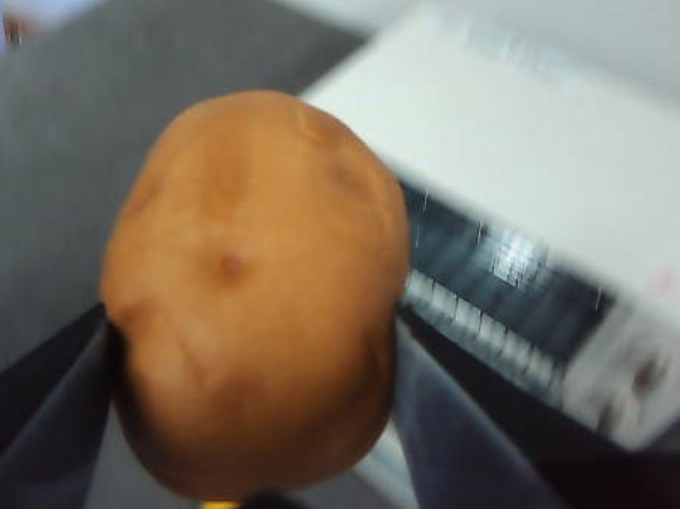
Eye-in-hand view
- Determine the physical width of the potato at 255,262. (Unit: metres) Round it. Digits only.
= 0.05
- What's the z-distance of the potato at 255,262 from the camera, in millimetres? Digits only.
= 108
